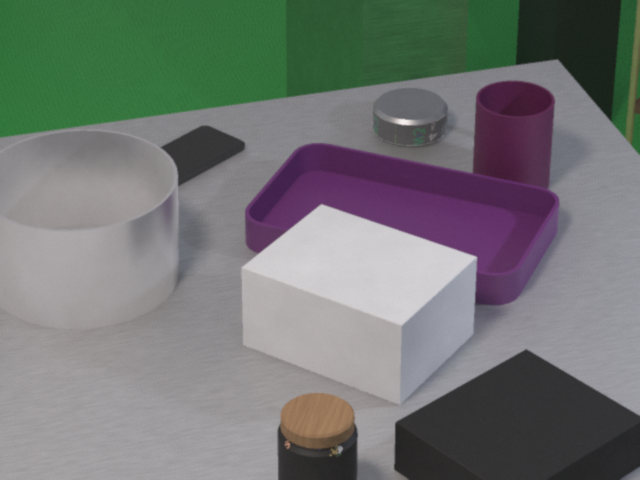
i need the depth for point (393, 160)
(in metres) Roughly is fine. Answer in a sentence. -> Point (393, 160) sits 2.3 m from the camera.
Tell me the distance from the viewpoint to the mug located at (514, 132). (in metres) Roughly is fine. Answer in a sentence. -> From the viewpoint of this photo, the mug located at (514, 132) is 2.2 m away.
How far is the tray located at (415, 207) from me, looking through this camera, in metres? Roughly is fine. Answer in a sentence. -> The tray located at (415, 207) has a depth from the camera of 2.3 m.
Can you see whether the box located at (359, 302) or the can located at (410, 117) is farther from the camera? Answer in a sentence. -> Measured from the camera, the farther of the box located at (359, 302) and the can located at (410, 117) is the can.
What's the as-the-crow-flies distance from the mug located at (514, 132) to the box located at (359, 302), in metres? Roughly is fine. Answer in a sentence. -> The mug located at (514, 132) and the box located at (359, 302) are 0.4 m apart.
